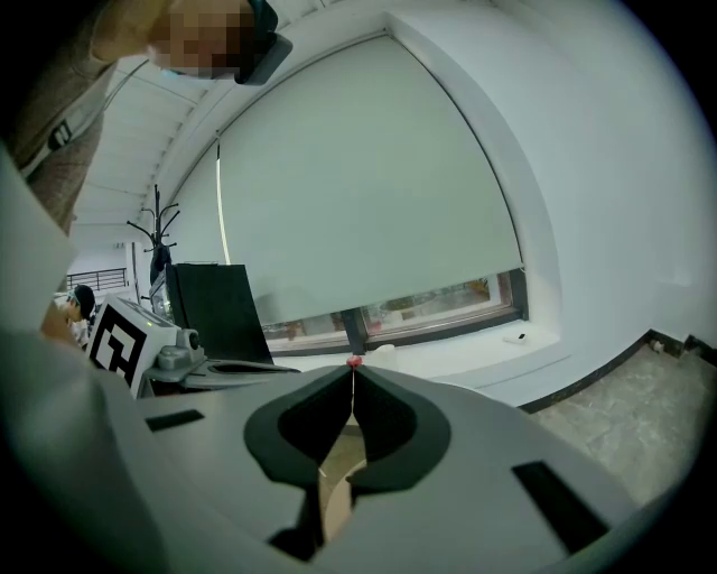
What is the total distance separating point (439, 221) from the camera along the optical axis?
2.167ft

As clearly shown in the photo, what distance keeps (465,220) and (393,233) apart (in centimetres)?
31.9

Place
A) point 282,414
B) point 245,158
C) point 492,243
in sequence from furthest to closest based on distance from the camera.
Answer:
point 245,158 > point 492,243 > point 282,414

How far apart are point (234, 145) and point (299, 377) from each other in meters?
1.769

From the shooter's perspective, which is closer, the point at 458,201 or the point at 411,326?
the point at 458,201

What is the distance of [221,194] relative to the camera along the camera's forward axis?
3.437 feet

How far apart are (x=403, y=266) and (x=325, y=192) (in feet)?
1.762

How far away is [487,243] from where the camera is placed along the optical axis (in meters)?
0.612

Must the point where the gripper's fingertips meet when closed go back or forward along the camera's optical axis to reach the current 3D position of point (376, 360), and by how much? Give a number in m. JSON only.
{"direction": "forward", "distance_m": 0.589}

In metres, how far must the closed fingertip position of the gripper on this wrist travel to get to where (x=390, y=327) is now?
0.984

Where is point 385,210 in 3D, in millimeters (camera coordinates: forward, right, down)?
(720, 125, -336)

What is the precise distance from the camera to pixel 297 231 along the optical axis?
2.833 feet

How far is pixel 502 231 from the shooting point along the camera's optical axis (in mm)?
584

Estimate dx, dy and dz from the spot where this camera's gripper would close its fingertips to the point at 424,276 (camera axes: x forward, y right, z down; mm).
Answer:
(603, 294, -91)

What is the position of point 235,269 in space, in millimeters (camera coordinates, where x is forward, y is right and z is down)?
(720, -594, -75)

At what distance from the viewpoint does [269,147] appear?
0.861 m

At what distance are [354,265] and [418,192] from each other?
44.0 centimetres

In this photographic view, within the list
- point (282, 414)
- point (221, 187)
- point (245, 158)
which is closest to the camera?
point (282, 414)

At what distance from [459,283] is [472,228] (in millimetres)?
243

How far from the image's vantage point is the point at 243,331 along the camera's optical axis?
2.247 feet

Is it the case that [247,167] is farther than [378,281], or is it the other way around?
[247,167]

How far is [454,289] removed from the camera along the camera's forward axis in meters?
0.974

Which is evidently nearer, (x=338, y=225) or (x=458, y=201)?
(x=458, y=201)

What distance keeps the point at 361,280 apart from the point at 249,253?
0.779 meters

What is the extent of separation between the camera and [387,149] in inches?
26.60

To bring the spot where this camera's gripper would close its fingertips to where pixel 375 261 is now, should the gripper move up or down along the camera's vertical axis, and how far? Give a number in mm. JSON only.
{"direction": "up", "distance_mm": 159}

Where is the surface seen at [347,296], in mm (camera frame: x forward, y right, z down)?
(824, -50, 56)
